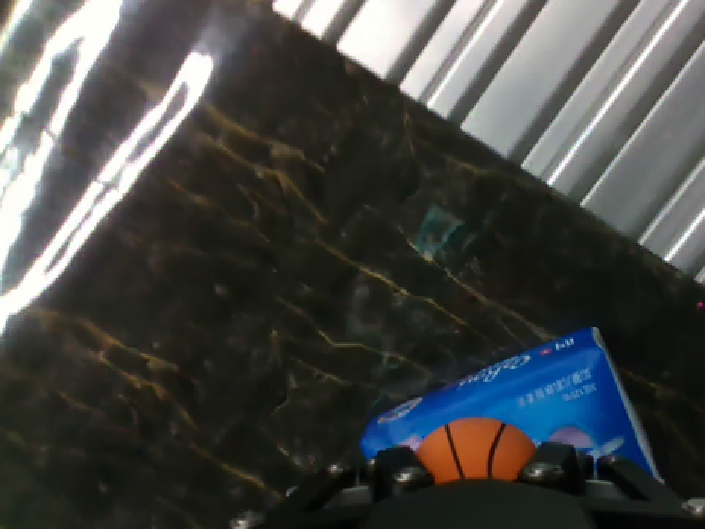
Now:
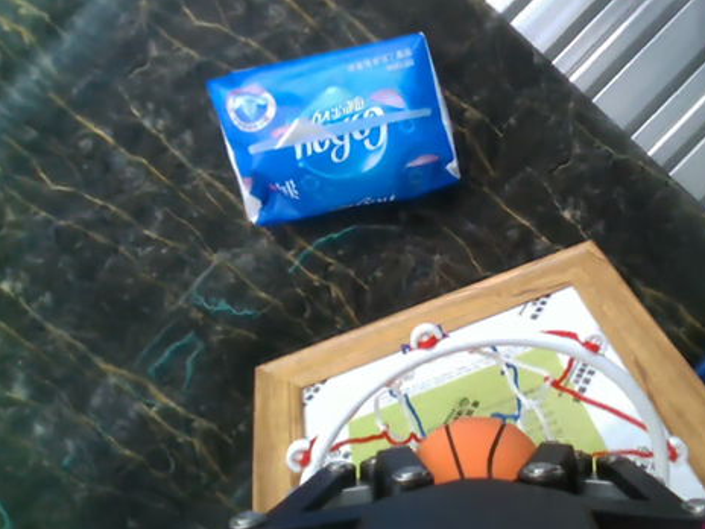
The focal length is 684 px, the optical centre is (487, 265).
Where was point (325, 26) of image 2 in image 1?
[478, 323]
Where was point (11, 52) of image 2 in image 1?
[148, 408]
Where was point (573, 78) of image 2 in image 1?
out of view
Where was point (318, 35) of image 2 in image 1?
[472, 336]
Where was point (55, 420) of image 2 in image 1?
out of view
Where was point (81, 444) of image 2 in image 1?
out of view
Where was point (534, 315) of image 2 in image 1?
out of view
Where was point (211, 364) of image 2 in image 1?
out of view
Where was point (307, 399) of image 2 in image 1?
out of view
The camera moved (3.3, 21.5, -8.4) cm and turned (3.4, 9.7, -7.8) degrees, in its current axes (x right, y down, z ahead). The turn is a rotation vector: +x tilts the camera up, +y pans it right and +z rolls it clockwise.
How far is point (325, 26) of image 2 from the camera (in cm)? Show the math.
In image 1: (478, 323)
Lens distortion: small
Corrected for the turn = (478, 323) rotated by (-3.4, -9.7, 7.8) degrees = (350, 356)
Parallax in y = 356 − 26 = 330 px
Pixels from centre = 356 − 265 = 91 px
Depth = (focal length × move down − pixels from centre × move ahead) / parallax = (684 × 21.5 − 91 × (-8.4)) / 330 = (14706 − (-764.4)) / 330 = 15470.4 / 330 = 46.9 cm
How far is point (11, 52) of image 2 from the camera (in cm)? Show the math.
In image 1: (148, 408)
Lens distortion: small
Corrected for the turn = (148, 408) rotated by (-3.4, -9.7, 7.8) degrees = (-39, 407)
Parallax in y = 407 − 52 = 355 px
Pixels from centre = 407 − 265 = 142 px
Depth = (focal length × move down − pixels from centre × move ahead) / parallax = (684 × 21.5 − 142 × (-8.4)) / 355 = (14706 − (-1192.8)) / 355 = 15898.8 / 355 = 44.8 cm
